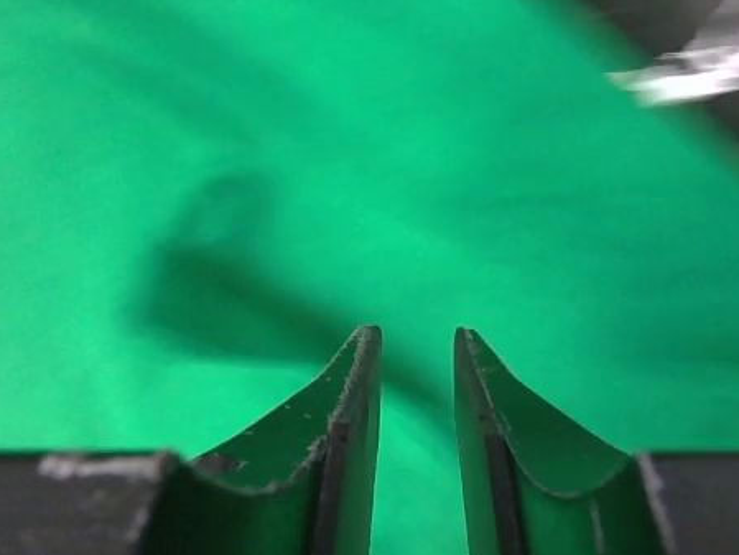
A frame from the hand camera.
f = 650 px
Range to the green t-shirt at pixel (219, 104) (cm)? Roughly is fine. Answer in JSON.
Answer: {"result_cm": 22}
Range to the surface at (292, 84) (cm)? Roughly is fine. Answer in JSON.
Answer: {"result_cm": 22}
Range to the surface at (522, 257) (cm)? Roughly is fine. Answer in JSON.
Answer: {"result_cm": 22}
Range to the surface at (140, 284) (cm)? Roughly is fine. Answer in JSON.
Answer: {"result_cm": 25}
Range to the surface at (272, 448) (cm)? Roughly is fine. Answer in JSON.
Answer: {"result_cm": 8}
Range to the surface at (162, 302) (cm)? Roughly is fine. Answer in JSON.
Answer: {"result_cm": 25}
